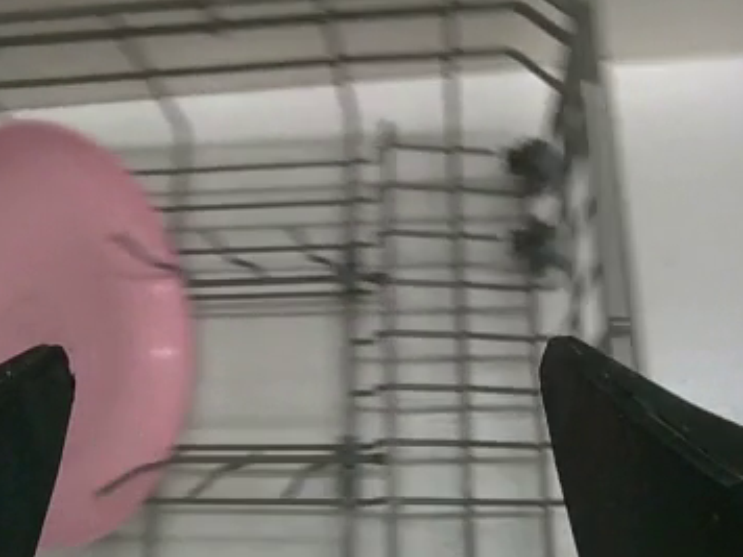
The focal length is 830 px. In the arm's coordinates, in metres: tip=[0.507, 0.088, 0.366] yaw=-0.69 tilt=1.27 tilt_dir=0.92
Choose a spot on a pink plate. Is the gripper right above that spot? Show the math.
Pink plate: pixel (30, 240)
Going straight down, the gripper lands at: (405, 518)
Gap right in the picture ~ -0.165 m
Gap up in the picture ~ 0.115 m
Picture right, in the arm's axes = (cos(yaw), sin(yaw)) = (cos(-0.69), sin(-0.69)) = (0.771, -0.637)
Picture up, in the arm's axes = (-sin(yaw), cos(yaw)) = (0.637, 0.771)
Move = gap right * picture right + gap up * picture up = -0.165 * (0.771, -0.637) + 0.115 * (0.637, 0.771) = (-0.054, 0.194) m
New position = tip + move = (0.507, 0.088) + (-0.054, 0.194) = (0.453, 0.282) m
Distance to move = sqrt((-0.054)**2 + 0.194**2) = 0.201 m
Lined up (within 0.02 m)? 0.201 >= 0.02, so no
